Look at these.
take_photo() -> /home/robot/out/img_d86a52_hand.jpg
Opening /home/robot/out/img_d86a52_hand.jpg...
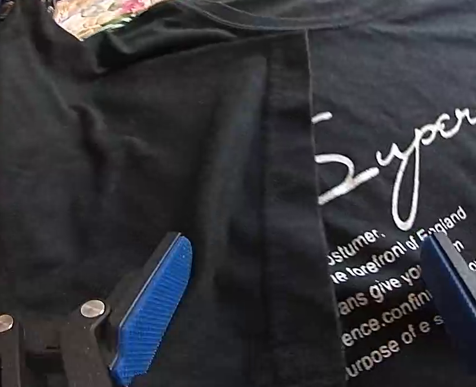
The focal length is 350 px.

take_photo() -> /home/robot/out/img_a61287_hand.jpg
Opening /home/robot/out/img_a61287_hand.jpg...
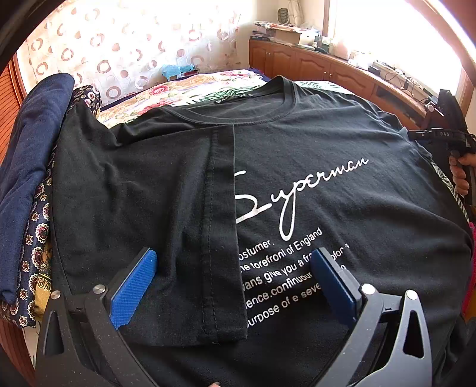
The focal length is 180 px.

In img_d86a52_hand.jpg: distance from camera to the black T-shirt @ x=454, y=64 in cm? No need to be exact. 16 cm
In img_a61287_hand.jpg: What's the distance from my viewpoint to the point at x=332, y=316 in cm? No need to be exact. 8 cm
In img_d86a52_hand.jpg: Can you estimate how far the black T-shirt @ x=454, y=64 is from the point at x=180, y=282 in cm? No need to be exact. 18 cm
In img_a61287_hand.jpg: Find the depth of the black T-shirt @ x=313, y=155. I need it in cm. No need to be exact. 16 cm
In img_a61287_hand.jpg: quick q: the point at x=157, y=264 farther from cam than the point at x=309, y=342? yes
